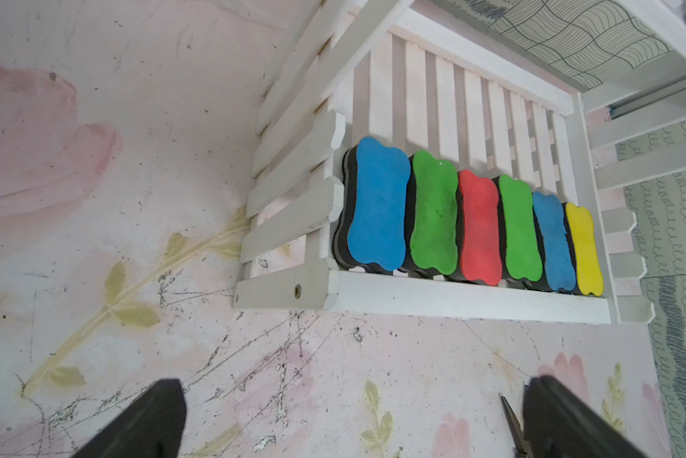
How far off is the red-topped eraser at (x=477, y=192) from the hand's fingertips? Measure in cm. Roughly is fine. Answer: Approx. 18 centimetres.
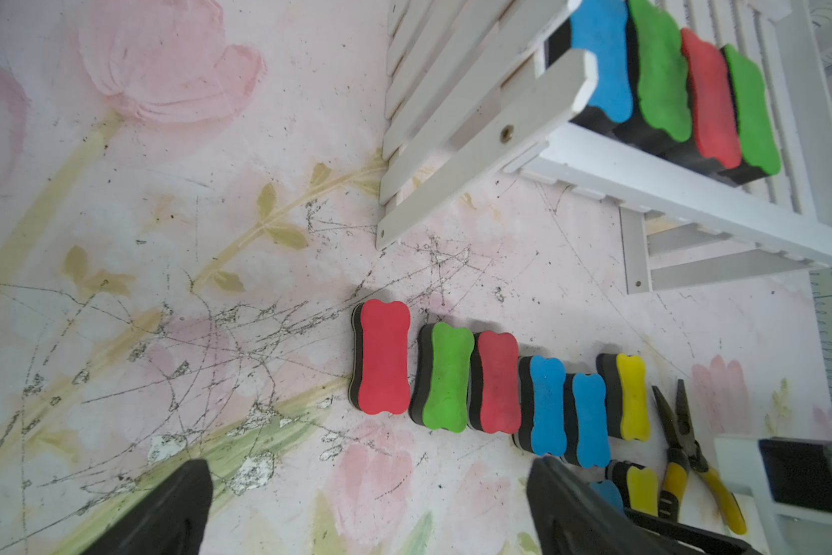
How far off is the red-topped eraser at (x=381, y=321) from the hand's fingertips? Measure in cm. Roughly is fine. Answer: Approx. 14 centimetres.
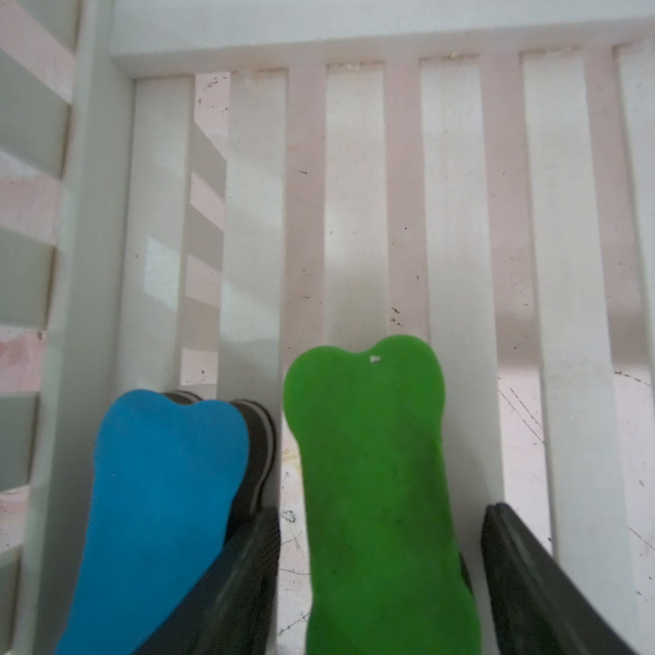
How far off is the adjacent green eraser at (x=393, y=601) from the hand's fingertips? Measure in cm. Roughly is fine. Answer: Approx. 2 centimetres.
